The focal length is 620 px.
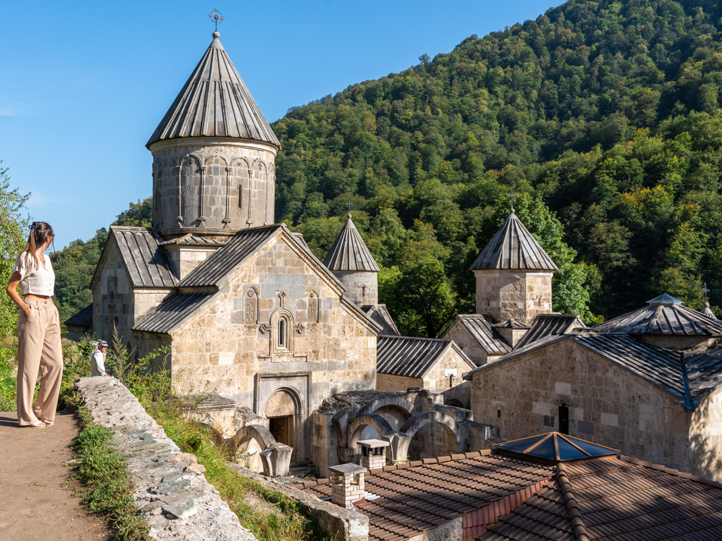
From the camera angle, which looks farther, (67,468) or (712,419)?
(712,419)

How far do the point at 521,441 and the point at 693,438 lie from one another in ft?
12.3

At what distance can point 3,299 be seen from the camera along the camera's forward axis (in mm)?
11619

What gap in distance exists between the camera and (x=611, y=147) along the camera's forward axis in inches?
2530

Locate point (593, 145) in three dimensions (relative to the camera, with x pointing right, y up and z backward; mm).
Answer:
(25635, 13866, -67755)

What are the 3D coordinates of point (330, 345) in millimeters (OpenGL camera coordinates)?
(-773, -1899, -15631)

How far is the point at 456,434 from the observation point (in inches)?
545

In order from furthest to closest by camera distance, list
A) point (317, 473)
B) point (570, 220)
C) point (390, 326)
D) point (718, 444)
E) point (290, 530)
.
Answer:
point (570, 220) → point (390, 326) → point (317, 473) → point (718, 444) → point (290, 530)

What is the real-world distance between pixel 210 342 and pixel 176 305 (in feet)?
5.39

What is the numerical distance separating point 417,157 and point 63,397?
70237mm

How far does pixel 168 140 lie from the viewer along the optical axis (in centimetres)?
1696

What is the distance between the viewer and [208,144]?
1678 cm

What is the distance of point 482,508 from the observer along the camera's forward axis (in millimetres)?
7423

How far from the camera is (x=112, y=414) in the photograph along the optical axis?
20.4 ft

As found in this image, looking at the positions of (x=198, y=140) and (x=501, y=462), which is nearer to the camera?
(x=501, y=462)

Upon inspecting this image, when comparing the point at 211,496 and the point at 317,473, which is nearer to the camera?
the point at 211,496

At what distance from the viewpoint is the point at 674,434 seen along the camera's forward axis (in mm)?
11116

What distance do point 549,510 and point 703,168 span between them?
44.9 meters

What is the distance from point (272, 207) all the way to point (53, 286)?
39.7ft

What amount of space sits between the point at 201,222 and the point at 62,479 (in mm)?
12794

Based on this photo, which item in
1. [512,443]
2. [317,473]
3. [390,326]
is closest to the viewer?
[512,443]

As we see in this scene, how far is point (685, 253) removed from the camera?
4016 centimetres

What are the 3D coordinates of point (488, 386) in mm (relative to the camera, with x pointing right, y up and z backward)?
(3200, -2903, -15368)
